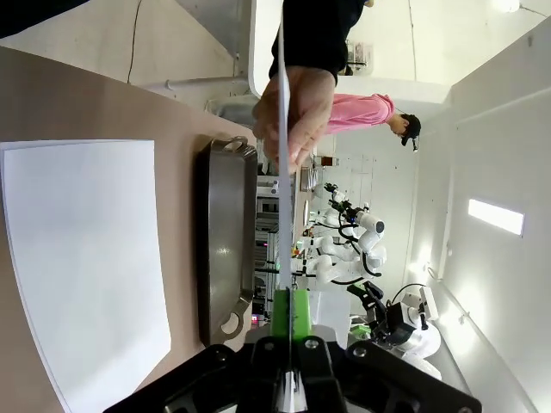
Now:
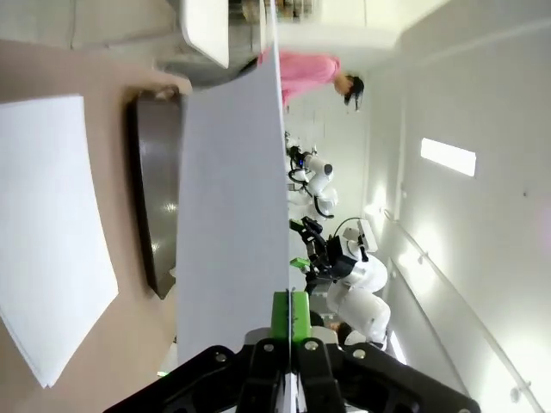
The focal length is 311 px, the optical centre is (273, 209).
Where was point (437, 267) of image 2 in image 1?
[478, 327]
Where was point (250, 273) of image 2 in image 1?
hidden
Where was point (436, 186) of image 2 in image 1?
[483, 245]
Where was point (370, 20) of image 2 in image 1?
[420, 74]
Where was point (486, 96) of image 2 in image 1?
[535, 153]
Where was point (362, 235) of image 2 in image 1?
[423, 302]
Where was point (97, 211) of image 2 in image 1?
[160, 263]
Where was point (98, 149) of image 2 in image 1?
[166, 198]
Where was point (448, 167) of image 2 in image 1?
[495, 226]
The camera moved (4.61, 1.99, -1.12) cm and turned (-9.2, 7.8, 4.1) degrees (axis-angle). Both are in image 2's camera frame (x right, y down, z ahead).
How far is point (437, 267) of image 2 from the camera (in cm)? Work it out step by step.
In image 1: (478, 327)
Lens distortion: too large to triangulate
Depth ≈ 288.9 cm
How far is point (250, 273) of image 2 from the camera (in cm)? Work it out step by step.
In image 1: hidden, so can't triangulate
Depth ≈ 17.1 cm
